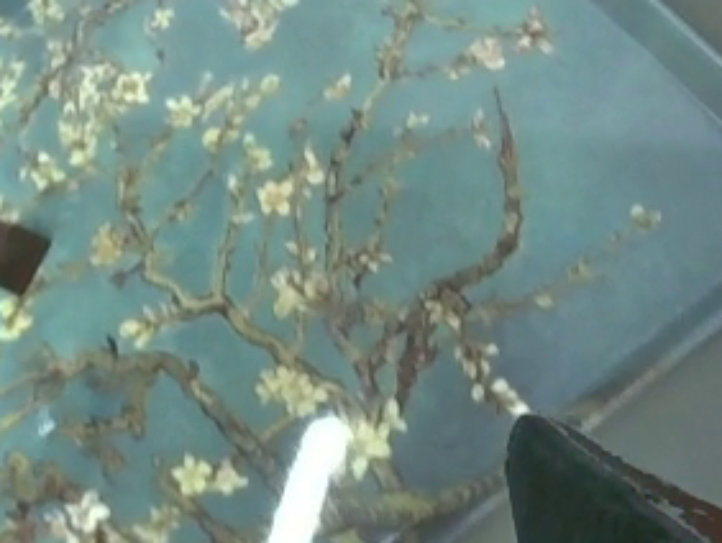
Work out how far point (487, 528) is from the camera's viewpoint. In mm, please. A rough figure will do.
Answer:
Somewhere near 362 mm.
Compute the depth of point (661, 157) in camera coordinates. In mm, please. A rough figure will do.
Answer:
About 379 mm.
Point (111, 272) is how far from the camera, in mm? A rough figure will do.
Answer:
Close to 406 mm.
